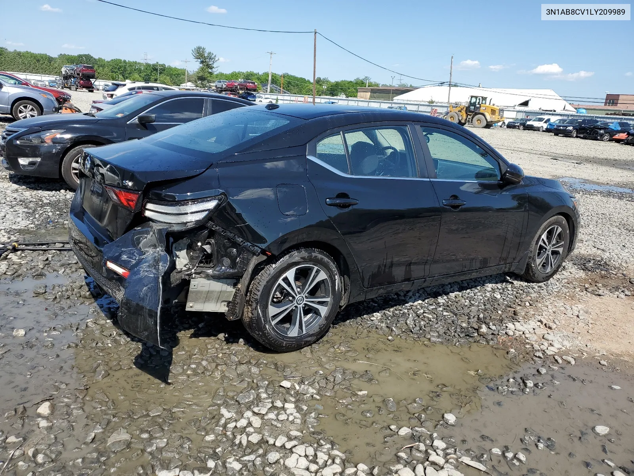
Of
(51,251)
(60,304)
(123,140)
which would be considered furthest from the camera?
(123,140)

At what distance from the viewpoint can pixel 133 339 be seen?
3.51 metres

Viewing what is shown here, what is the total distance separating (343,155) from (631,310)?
3.37 meters

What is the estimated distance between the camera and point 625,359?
154 inches

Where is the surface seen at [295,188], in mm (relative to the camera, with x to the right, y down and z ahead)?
(-145, -334, 3309)

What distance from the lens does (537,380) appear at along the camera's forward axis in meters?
3.50

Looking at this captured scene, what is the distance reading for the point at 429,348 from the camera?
3.83 m

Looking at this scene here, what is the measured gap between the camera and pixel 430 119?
13.9 ft

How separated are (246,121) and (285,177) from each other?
865mm

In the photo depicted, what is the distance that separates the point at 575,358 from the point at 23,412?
12.5 feet

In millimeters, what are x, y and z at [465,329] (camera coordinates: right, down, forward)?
(1272, 784, 4207)

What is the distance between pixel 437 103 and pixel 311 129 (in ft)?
210

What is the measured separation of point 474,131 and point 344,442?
37.2 meters

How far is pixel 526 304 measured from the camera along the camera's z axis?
15.8 ft

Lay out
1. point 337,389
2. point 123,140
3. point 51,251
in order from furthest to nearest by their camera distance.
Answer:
point 123,140, point 51,251, point 337,389

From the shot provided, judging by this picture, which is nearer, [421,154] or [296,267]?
[296,267]

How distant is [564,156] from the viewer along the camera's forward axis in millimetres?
21844

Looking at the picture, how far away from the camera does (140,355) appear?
3328 millimetres

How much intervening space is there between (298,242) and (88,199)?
1.63 metres

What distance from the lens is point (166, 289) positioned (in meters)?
2.94

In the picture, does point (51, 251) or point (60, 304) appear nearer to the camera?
point (60, 304)

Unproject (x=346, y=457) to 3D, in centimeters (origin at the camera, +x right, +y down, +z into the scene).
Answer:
(16, 114, 256)

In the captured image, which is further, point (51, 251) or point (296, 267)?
point (51, 251)
